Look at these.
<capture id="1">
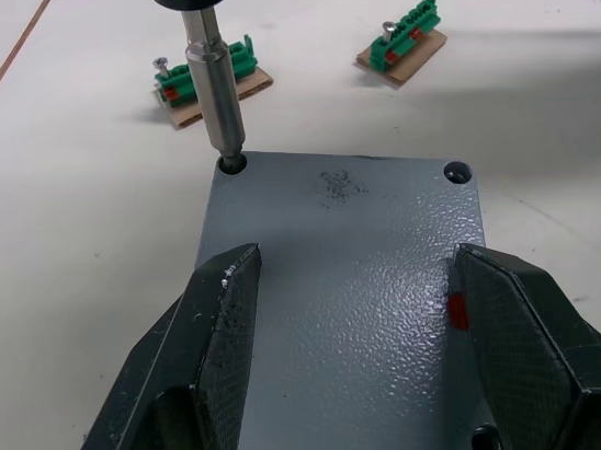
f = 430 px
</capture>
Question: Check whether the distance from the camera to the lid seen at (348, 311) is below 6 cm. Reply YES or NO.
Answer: NO

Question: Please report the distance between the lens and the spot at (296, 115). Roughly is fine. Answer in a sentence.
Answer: The spot at (296, 115) is at a depth of 21 cm.

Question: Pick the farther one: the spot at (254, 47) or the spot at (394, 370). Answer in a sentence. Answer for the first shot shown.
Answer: Out of the spot at (254, 47) and the spot at (394, 370), the one further from the camera is the spot at (254, 47).

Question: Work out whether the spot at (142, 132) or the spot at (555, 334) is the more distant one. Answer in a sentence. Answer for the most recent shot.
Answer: Comparing the spot at (555, 334) and the spot at (142, 132), the more distant object is the spot at (142, 132).

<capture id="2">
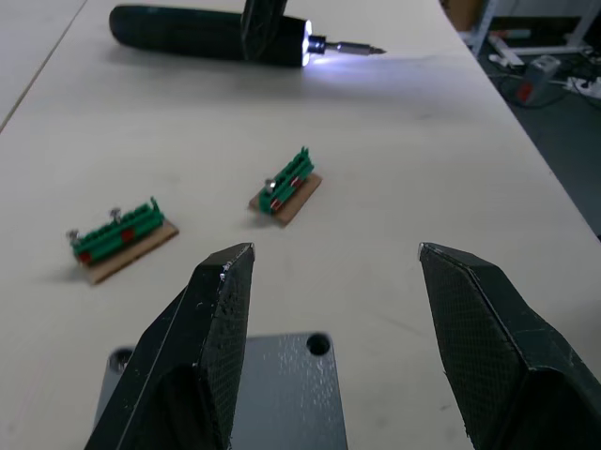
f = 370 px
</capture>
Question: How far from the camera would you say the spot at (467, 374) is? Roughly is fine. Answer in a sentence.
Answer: The picture puts the spot at (467, 374) at a depth of 7 cm.

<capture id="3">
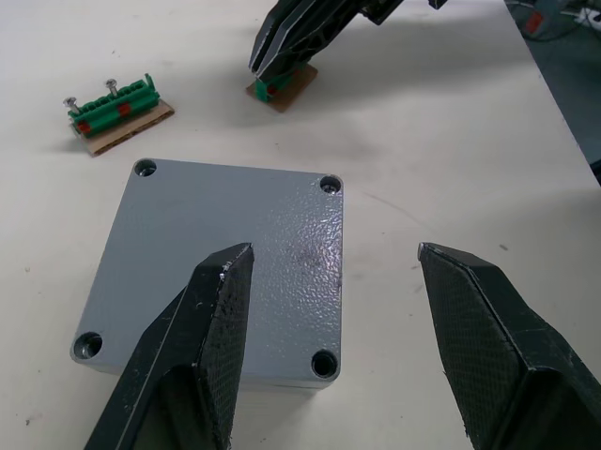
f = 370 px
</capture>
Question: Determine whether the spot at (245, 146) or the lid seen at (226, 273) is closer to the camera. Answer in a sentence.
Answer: In this photo, of the spot at (245, 146) and the lid seen at (226, 273), the one closer to the camera is the lid seen at (226, 273).

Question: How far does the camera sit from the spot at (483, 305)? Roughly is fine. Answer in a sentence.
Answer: The z-distance from the camera to the spot at (483, 305) is 7 cm.

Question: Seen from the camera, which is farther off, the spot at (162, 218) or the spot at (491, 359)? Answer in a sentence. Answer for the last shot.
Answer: Of the spot at (162, 218) and the spot at (491, 359), the camera is farther from the spot at (162, 218).

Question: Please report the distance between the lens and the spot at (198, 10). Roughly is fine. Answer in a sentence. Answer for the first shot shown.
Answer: In camera coordinates, the spot at (198, 10) has a depth of 8 cm.

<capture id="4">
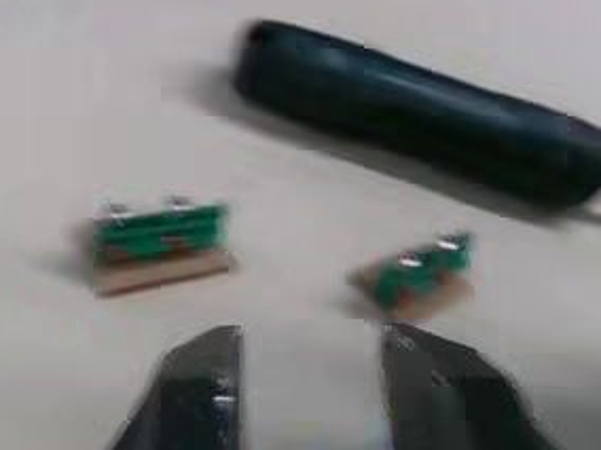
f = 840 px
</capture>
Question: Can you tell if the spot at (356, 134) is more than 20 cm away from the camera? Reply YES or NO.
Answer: YES

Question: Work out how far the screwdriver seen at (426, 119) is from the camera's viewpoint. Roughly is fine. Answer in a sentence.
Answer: The screwdriver seen at (426, 119) is at a depth of 35 cm.

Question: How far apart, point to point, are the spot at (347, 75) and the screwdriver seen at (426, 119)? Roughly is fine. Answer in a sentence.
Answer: Going straight from the spot at (347, 75) to the screwdriver seen at (426, 119) covers 4 cm.

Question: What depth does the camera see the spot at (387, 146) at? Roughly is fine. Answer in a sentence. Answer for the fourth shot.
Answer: The spot at (387, 146) has a depth from the camera of 36 cm.

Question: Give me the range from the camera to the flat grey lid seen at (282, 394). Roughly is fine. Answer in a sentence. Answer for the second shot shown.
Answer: Looking through the camera, the flat grey lid seen at (282, 394) is about 11 cm away.

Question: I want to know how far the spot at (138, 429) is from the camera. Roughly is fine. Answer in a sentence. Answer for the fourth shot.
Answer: The z-distance from the camera to the spot at (138, 429) is 7 cm.

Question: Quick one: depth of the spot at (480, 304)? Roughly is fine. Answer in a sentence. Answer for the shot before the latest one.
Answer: The z-distance from the camera to the spot at (480, 304) is 7 cm.

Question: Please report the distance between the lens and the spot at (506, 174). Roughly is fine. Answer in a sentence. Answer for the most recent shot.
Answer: From where the picture was taken, the spot at (506, 174) is about 36 cm away.

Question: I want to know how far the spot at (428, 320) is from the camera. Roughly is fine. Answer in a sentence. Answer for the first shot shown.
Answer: The spot at (428, 320) is at a depth of 10 cm.

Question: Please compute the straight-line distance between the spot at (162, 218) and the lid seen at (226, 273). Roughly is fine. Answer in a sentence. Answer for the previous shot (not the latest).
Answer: Measured point to point, the spot at (162, 218) and the lid seen at (226, 273) are 6 cm apart.

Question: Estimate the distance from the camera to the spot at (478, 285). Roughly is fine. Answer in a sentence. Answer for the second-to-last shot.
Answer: Looking through the camera, the spot at (478, 285) is about 7 cm away.

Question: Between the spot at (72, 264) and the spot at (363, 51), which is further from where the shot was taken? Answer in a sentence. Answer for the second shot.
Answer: Seen from the camera, of the spot at (363, 51) and the spot at (72, 264) the further one is the spot at (363, 51).

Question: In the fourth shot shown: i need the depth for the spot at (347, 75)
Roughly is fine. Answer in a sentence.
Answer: The depth at the spot at (347, 75) is 34 cm.

